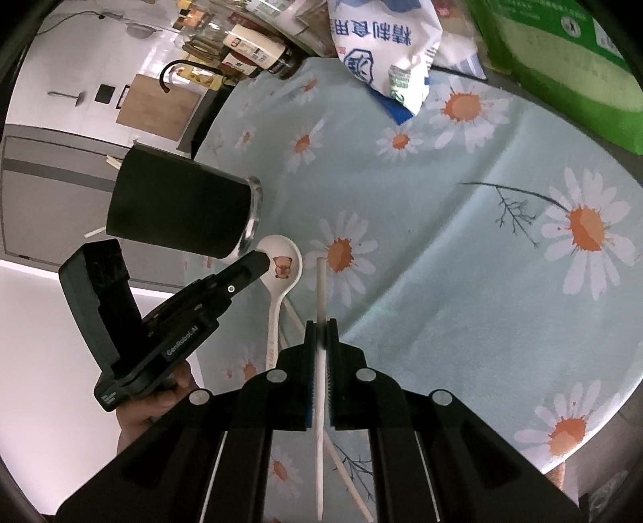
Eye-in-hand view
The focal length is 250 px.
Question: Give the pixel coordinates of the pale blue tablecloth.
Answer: [441, 249]

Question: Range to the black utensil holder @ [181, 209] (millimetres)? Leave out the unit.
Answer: 213

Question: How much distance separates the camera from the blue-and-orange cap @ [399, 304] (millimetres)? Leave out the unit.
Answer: no blue-and-orange cap visible

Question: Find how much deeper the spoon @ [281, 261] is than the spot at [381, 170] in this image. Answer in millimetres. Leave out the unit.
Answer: 47

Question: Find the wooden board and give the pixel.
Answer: [160, 105]

